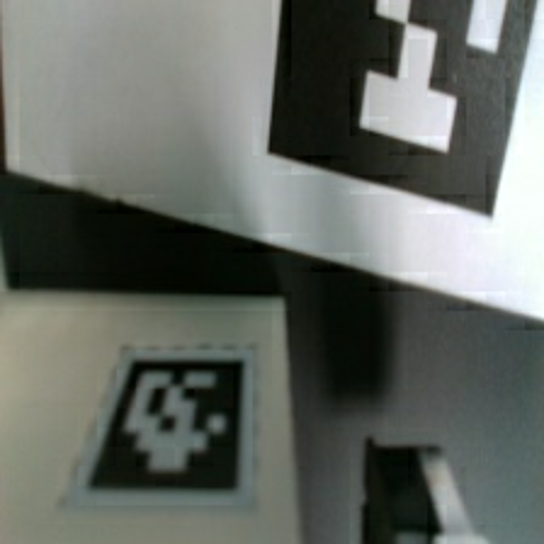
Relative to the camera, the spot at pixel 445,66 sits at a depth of 76 millimeters.
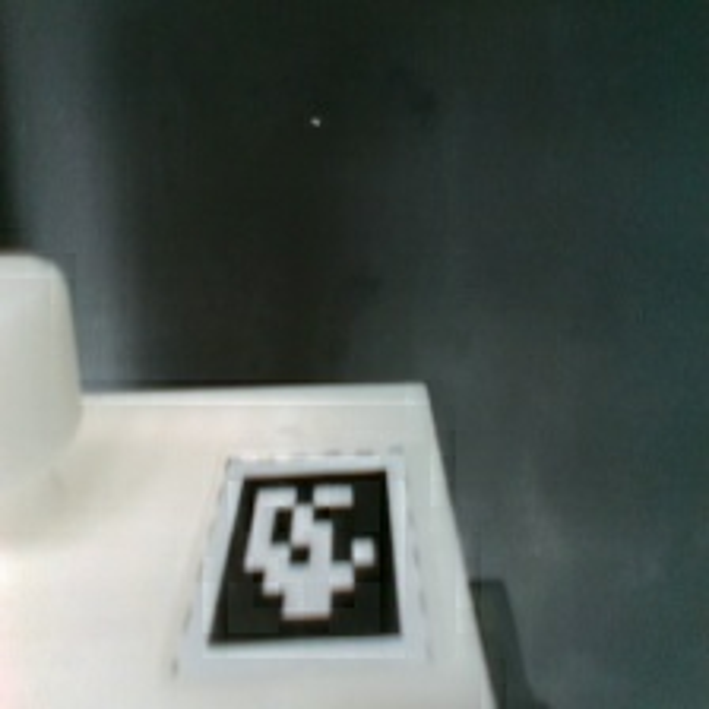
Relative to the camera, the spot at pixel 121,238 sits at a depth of 137 millimeters.
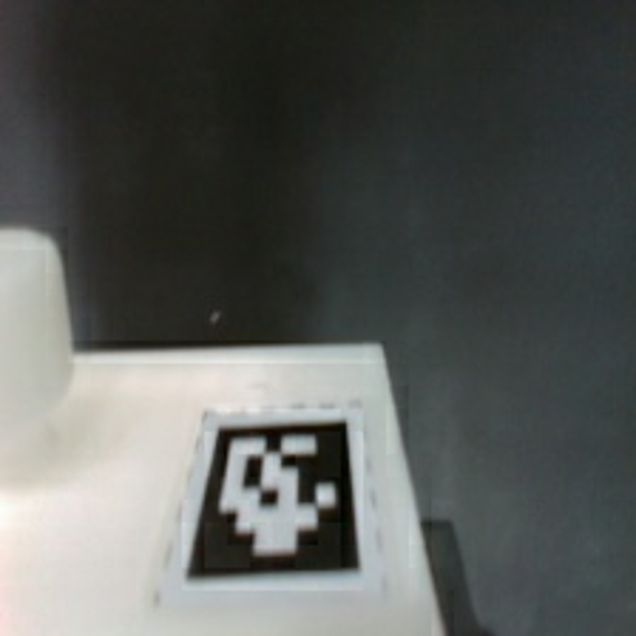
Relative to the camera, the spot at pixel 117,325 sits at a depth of 136 millimeters.
